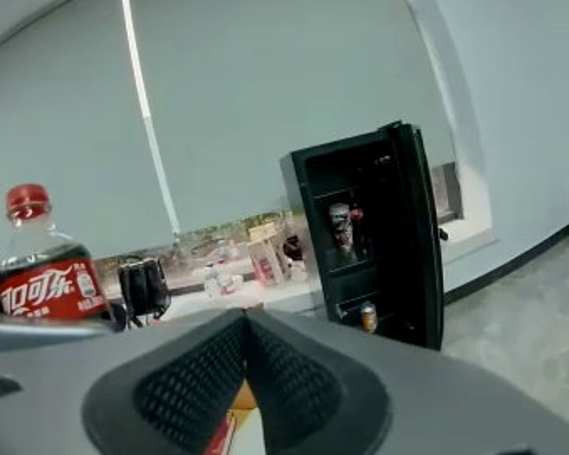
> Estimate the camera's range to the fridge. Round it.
Around 45 in.
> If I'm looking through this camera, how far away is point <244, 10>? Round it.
Around 43 in.
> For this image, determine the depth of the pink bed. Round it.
No pink bed in view.
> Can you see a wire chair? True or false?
False.
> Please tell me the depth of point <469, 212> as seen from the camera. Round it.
Around 59 in.
